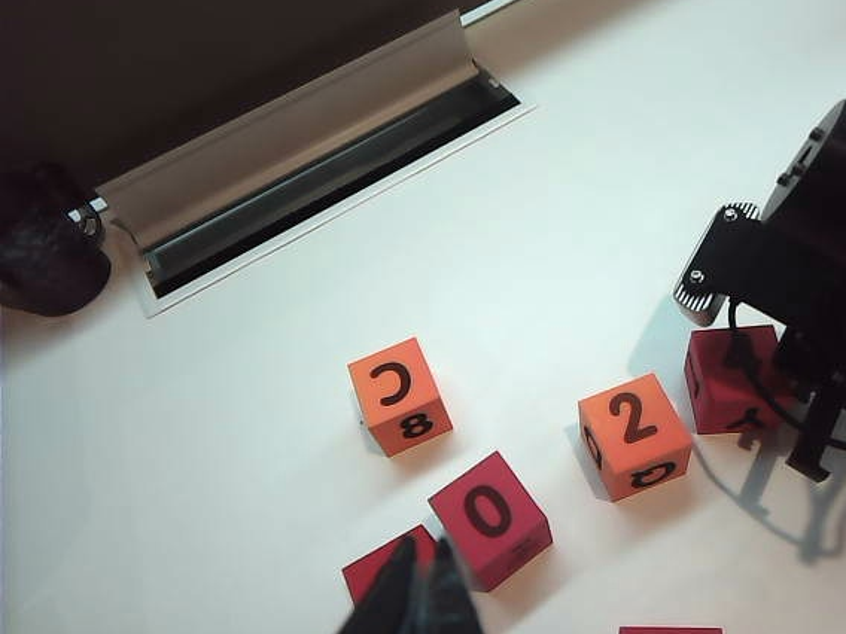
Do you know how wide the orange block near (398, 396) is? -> Roughly 1.9 in.
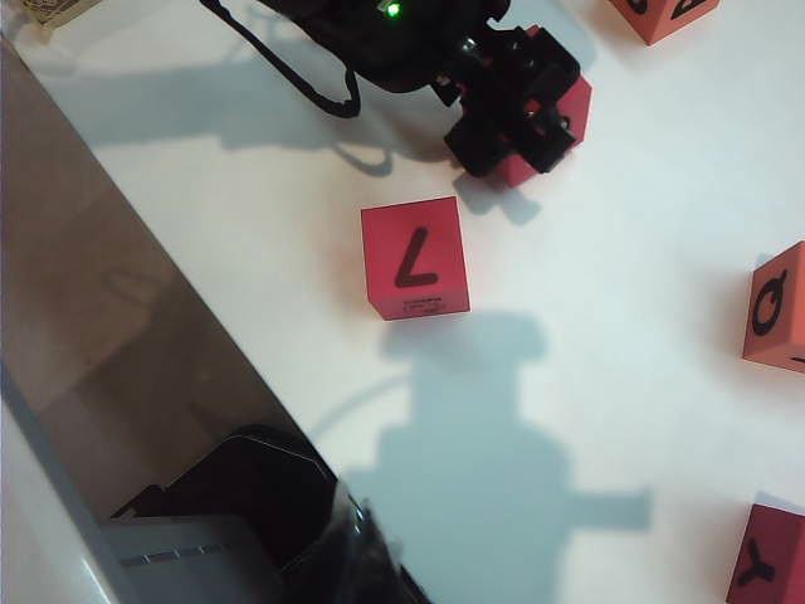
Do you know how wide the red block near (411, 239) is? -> Roughly 2.0 in.
